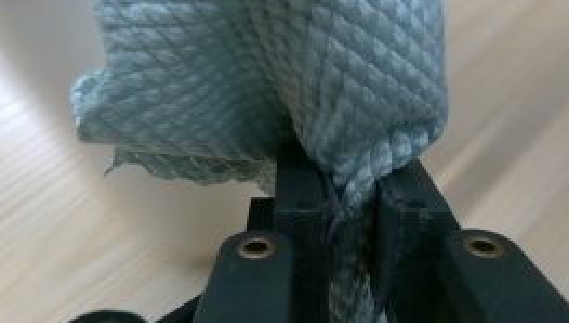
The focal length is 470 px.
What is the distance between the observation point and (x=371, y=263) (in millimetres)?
91

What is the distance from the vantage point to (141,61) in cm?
8.5

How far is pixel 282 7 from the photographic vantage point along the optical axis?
0.252 ft

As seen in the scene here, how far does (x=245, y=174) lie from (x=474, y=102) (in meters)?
0.18

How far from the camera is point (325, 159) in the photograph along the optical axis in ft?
0.30

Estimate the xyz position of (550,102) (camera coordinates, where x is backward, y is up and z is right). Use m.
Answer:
(-0.245, 0.031, 0.144)

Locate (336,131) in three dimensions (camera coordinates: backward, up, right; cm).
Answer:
(-8.6, 0.6, 1.0)

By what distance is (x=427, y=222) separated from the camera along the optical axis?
7.6cm

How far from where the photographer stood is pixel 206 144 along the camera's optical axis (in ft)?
0.31

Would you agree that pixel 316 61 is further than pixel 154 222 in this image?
No

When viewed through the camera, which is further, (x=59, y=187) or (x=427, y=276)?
(x=59, y=187)

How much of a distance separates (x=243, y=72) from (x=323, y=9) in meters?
0.02

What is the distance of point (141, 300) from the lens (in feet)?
0.68

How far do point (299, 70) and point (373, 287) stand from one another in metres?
0.04

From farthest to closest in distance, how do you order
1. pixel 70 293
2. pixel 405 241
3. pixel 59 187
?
pixel 59 187 > pixel 70 293 > pixel 405 241

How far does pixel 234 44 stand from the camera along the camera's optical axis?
8.4 cm

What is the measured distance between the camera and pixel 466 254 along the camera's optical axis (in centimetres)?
6.8

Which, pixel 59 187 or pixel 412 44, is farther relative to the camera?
pixel 59 187

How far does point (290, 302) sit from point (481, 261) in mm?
28

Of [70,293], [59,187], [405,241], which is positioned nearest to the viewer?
[405,241]

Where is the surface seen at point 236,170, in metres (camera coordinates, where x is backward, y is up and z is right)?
(-0.109, -0.002, -0.011)

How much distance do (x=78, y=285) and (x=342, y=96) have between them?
0.18m

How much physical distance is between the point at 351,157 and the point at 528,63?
0.22m
